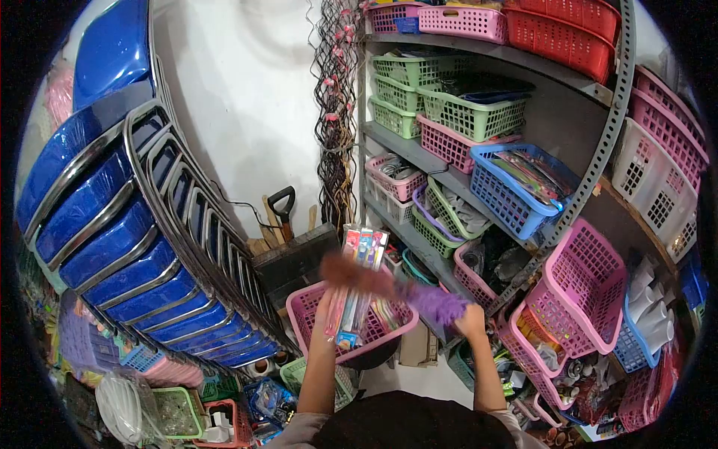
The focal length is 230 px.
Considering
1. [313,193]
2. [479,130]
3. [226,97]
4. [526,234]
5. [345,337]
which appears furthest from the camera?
[313,193]

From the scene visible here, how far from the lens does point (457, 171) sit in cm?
73.4

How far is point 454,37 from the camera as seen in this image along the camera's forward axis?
43.6 centimetres

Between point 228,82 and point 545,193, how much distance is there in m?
1.107

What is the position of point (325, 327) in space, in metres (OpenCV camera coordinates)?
(-0.077, 0.209, 0.419)

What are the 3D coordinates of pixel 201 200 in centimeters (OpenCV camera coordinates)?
(-52.2, -6.9, 60.0)

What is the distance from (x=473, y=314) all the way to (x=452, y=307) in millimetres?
59

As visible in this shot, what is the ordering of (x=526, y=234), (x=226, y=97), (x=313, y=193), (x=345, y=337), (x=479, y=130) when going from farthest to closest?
(x=313, y=193)
(x=226, y=97)
(x=479, y=130)
(x=526, y=234)
(x=345, y=337)

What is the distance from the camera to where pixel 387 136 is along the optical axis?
99.7 centimetres

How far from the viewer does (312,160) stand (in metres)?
1.077

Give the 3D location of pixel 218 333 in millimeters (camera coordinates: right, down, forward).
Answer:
(-455, 347, 545)

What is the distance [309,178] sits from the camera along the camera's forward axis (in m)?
1.136

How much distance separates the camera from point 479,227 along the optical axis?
806mm

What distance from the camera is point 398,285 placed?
0.450 meters

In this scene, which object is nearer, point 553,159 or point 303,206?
point 553,159

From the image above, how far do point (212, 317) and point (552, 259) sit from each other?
89.3cm

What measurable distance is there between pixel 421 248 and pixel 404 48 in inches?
36.30

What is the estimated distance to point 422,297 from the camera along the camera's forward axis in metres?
0.455

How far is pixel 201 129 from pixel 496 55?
1059 millimetres

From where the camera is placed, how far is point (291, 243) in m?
1.063

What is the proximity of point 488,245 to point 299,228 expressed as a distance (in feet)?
3.344

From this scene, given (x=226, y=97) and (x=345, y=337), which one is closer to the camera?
(x=345, y=337)
